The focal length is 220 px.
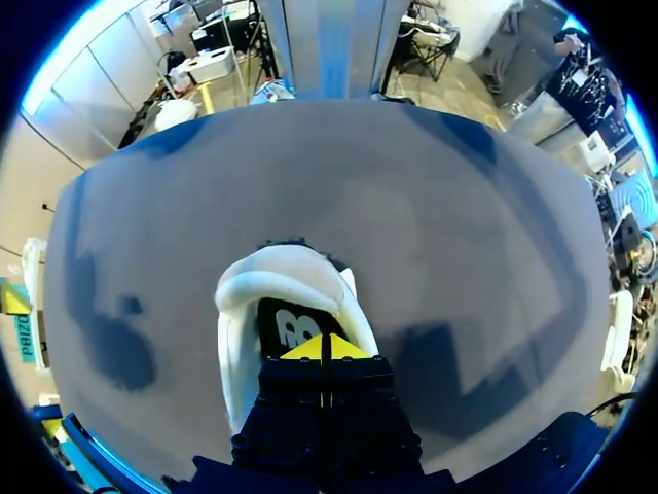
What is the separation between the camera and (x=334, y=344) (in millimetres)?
99

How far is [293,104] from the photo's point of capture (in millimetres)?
241

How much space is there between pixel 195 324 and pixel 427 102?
1.811 m

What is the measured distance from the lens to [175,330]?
0.586 feet

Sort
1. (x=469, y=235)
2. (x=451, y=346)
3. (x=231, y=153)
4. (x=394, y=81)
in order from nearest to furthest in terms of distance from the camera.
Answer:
1. (x=451, y=346)
2. (x=469, y=235)
3. (x=231, y=153)
4. (x=394, y=81)

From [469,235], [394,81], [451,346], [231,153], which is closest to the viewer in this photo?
[451,346]

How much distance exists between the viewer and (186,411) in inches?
6.16

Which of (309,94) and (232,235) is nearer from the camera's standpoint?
(232,235)

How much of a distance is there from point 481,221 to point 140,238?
418 mm

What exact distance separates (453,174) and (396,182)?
3.20 inches

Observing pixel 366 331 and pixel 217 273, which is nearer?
pixel 366 331

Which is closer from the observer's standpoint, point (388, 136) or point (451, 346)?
point (451, 346)

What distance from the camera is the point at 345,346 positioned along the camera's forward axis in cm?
9.8

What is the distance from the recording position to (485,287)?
187 millimetres

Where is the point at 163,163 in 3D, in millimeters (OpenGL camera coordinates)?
(-234, 127, -227)

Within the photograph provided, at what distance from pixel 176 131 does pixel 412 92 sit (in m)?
1.702

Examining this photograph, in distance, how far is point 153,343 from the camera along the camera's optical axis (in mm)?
174

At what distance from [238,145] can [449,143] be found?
270mm

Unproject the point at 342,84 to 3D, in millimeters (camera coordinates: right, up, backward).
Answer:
(41, 449, -457)

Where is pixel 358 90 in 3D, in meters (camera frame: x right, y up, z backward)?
(0.089, 0.468, -0.497)

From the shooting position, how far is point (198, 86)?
1.330m

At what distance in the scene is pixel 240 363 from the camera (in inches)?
3.84

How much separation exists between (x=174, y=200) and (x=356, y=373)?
0.265 metres
